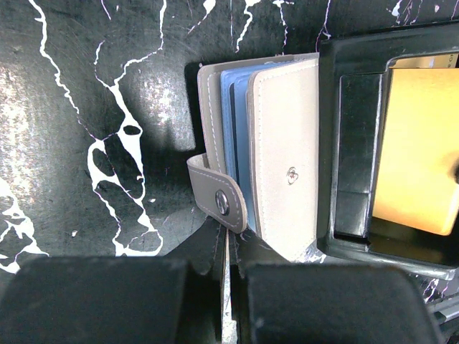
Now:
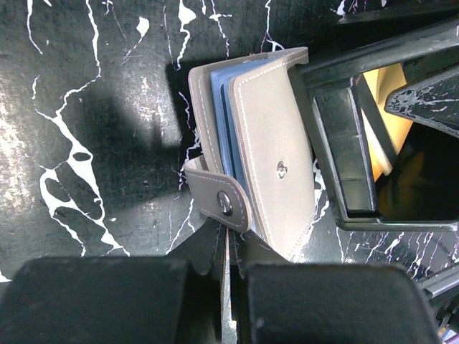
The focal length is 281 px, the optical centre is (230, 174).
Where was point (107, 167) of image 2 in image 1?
[154, 144]
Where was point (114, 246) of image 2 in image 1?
[149, 229]
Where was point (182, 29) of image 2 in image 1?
[246, 11]
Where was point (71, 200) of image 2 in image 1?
[115, 174]
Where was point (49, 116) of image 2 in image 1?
[107, 84]
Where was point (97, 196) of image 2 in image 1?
[140, 174]
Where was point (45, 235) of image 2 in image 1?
[84, 209]
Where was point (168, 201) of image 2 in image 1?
hidden
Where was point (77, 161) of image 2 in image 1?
[126, 134]
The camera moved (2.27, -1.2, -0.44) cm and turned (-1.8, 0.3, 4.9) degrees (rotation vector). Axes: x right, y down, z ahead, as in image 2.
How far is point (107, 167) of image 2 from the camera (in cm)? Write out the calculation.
Match in image 1: (154, 144)
Lens distortion: small
With the camera's turn undone = (154, 144) rotated by (1.8, -0.3, -4.9) degrees = (149, 142)
Disparity in x = 149 − 107 = 42 px
Pixels from centre = 149 − 230 = -81 px
Depth = (focal length × move right − pixels from centre × move ahead) ÷ disparity = (281 × 2.27 − (-81) × (-0.44)) ÷ 42 = (637.87 − 35.64) ÷ 42 = 602.23 ÷ 42 = 14.3 cm
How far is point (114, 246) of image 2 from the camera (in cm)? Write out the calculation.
Match in image 1: (149, 229)
Lens distortion: small
With the camera's turn undone = (149, 229) rotated by (1.8, -0.3, -4.9) degrees = (152, 227)
Disparity in x = 152 − 114 = 38 px
Pixels from centre = 152 − 230 = -78 px
Depth = (focal length × move right − pixels from centre × move ahead) ÷ disparity = (281 × 2.27 − (-78) × (-0.44)) ÷ 38 = (637.87 − 34.32) ÷ 38 = 603.55 ÷ 38 = 15.9 cm
